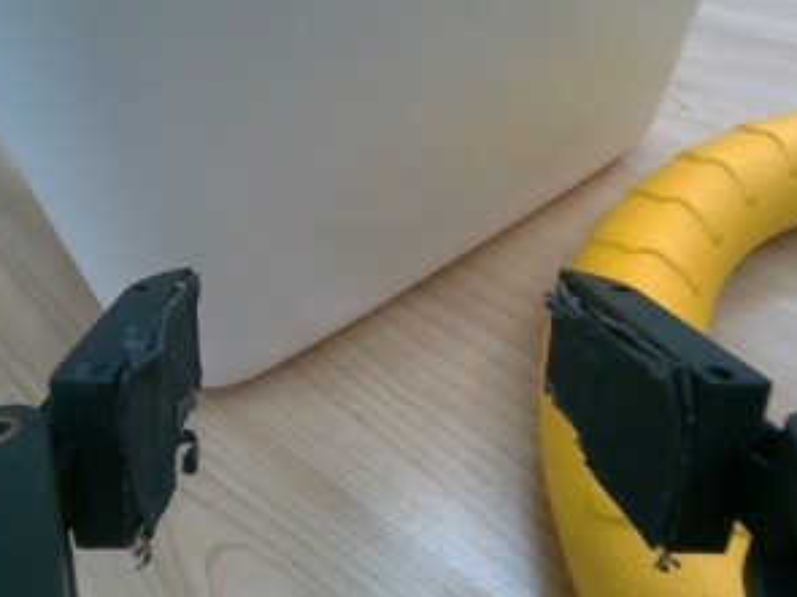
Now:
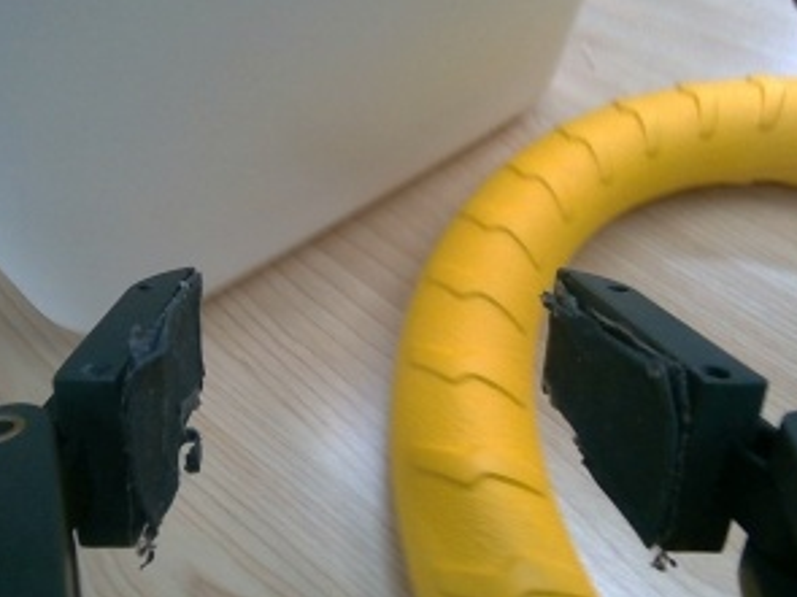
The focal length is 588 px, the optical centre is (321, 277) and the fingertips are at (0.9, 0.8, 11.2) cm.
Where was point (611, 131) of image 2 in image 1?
[747, 150]
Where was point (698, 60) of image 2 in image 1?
out of view
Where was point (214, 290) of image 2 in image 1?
[321, 338]
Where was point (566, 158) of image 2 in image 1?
[701, 179]
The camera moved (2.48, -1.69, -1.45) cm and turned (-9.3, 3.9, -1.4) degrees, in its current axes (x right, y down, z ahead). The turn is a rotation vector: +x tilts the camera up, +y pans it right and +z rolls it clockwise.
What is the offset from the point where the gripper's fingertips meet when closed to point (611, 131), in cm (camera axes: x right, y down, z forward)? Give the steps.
In image 1: (747, 150)
Lens distortion: small
Without the rotation = (747, 150) rotated by (9.3, -3.9, 1.4) degrees = (711, 64)
Parallax in x = 711 − 611 = 100 px
Pixels from centre = 711 − 321 = 390 px
Depth = (focal length × move right − pixels from centre × move ahead) ÷ parallax = (588 × 2.48 − 390 × (-1.45)) ÷ 100 = (1458.24 − (-565.5)) ÷ 100 = 2023.74 ÷ 100 = 20.2 cm
Right of the camera = (x − centre x) × depth ÷ focal length = (611 − 321) × 20.2 ÷ 588 = 10.0 cm
Down from the camera = (y − centre y) × depth ÷ focal length = (131 − 277) × 20.2 ÷ 588 = -5.0 cm
From the fingertips = (right, down, depth) − fingertips = (10.0, -5.0, 20.2) − (0.9, 0.8, 11.2) = (9.1, -5.8, 9.0) cm
Between the fingers? no
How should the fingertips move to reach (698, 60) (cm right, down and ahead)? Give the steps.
In image 1: out of view, so can't triangulate
Depth ≈ 28.3 cm
Right of the camera ≈ 18.3 cm
Down from the camera ≈ -10.5 cm
From the fingertips = (right, down, depth) − fingertips = (18.3, -10.5, 28.3) − (0.9, 0.8, 11.2) = (17.4, -11.3, 17.1) cm
Between the fingers? no
